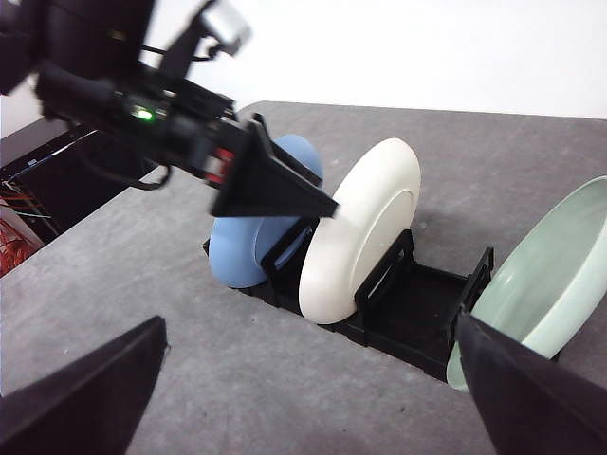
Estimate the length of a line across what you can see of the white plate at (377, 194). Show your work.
Actual size ≈ 18.4 cm
Edge pixels: (303, 316), (411, 148)
Apparent size = √((411 - 303)² + (316 - 148)²) = 200 px
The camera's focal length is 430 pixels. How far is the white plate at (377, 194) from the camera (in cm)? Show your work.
Depth = focal length · actual size / apparent size = 430 · 18.4 / 200 = 39.6 cm
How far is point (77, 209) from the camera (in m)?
1.626
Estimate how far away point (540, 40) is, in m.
0.618
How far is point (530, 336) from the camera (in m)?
0.255
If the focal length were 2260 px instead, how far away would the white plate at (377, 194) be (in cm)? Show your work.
Depth = focal length · actual size / apparent size = 2260 · 18.4 / 200 = 207.9 cm
